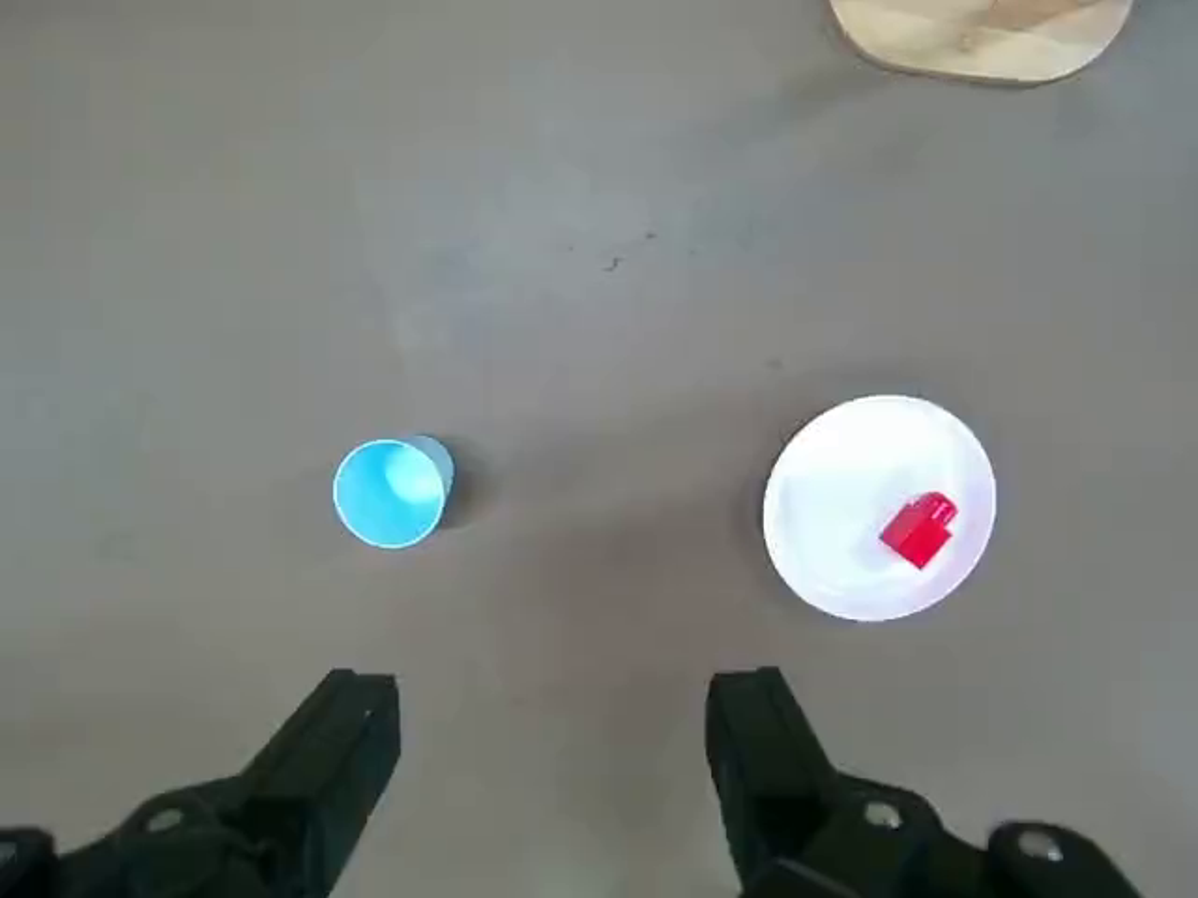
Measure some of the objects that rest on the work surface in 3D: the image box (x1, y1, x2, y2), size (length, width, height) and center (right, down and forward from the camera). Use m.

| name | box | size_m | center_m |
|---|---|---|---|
| blue cup | [333, 436, 455, 550] | [0.081, 0.078, 0.064] | [-0.147, 0.030, 0.550] |
| white plate | [764, 397, 996, 621] | [0.180, 0.179, 0.016] | [0.223, 0.048, 0.576] |

